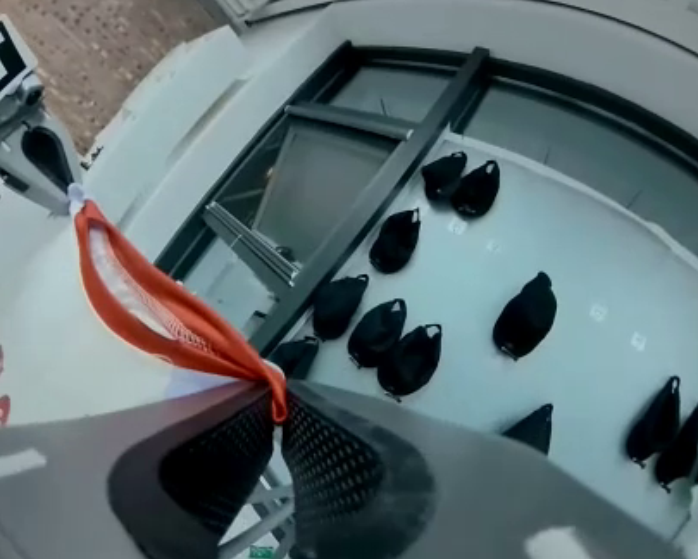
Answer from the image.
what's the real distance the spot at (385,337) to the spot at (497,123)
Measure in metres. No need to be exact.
1.1 m

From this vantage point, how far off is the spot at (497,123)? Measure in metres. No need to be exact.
1.1 m

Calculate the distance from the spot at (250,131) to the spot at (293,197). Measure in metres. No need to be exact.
0.5 m

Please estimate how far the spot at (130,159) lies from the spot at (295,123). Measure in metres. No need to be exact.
1.0 m

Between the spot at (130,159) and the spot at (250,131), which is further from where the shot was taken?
The spot at (250,131)

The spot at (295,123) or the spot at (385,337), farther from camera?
The spot at (295,123)

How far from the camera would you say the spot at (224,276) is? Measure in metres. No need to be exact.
1.4 m

